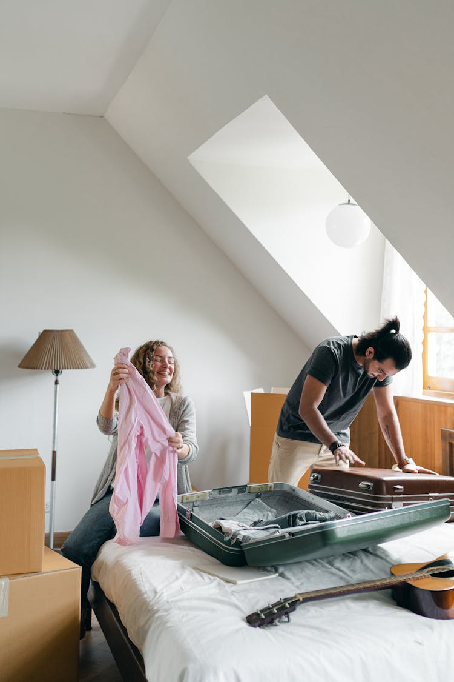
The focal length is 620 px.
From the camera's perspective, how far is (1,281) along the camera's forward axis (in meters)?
3.74

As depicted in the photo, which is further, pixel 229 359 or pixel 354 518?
pixel 229 359

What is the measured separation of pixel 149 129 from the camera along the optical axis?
3611 mm

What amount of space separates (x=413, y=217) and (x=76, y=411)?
246 cm

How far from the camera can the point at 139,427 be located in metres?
2.20

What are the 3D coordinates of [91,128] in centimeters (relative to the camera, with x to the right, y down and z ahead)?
(-87, -137, 398)

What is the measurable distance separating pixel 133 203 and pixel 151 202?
0.12 meters

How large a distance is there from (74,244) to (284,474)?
210 cm

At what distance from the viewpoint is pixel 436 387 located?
3.63 metres

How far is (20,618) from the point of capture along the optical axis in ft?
5.96

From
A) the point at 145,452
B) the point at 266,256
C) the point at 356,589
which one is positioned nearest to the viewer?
the point at 356,589

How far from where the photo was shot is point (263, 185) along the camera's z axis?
3.62 m

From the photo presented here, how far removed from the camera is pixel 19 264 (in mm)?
3783

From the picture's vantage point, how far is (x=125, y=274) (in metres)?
4.03

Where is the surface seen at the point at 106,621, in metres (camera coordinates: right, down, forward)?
(-0.38, 0.89, 1.95)

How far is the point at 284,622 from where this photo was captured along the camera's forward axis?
144 cm

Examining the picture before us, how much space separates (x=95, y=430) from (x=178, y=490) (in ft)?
4.63

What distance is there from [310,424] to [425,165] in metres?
1.07

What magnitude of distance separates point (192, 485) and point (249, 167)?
213cm

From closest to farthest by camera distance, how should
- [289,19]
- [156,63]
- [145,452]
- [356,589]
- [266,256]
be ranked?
1. [356,589]
2. [289,19]
3. [145,452]
4. [156,63]
5. [266,256]

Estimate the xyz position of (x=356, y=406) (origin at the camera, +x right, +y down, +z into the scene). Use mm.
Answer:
(567, 285, 2688)

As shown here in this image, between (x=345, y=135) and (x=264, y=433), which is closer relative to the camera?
(x=345, y=135)

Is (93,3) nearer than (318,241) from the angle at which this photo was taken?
Yes
